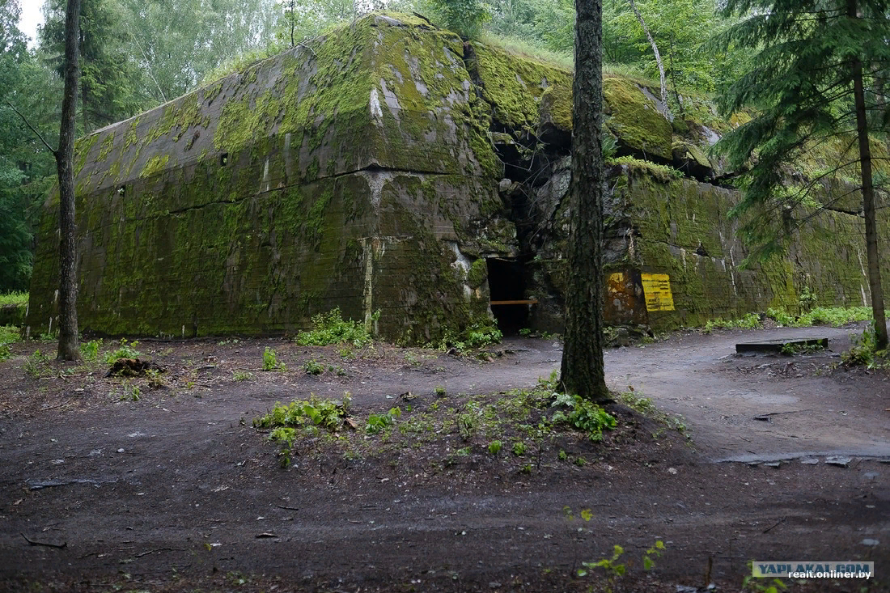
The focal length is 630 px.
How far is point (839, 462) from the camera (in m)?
5.133
